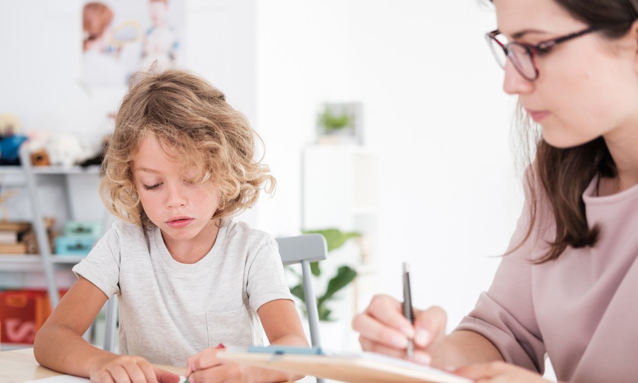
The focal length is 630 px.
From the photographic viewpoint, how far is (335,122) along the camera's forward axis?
4.48 meters

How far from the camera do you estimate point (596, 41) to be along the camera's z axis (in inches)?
29.5

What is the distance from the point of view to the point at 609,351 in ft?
2.75

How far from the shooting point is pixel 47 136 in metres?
3.43

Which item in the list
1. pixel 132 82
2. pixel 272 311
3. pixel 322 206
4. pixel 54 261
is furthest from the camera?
pixel 322 206

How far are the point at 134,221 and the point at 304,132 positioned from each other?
3.06m

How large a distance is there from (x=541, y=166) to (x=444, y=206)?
3892mm

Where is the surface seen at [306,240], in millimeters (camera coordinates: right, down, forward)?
(-29, 110, 1397)

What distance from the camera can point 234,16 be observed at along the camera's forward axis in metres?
3.38

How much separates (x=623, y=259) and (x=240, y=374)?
547 mm

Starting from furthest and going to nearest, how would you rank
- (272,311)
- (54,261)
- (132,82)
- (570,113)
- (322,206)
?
(322,206) > (54,261) > (132,82) > (272,311) > (570,113)

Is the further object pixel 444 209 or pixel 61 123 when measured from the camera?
pixel 444 209

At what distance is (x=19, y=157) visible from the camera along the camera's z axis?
11.3 feet

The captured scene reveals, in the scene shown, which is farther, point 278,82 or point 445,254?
point 445,254

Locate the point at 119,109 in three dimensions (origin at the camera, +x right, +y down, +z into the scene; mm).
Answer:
(-408, -167, 1282)

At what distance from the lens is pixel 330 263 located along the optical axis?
14.0 feet

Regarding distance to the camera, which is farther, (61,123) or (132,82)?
(61,123)

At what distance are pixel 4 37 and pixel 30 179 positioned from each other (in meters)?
1.00

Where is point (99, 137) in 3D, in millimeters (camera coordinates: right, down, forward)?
(-1248, -306, 3576)

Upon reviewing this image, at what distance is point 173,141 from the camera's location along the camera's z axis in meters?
1.16

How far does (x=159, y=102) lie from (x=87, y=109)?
2672mm

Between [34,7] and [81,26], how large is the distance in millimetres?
334

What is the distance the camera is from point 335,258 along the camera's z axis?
13.9ft
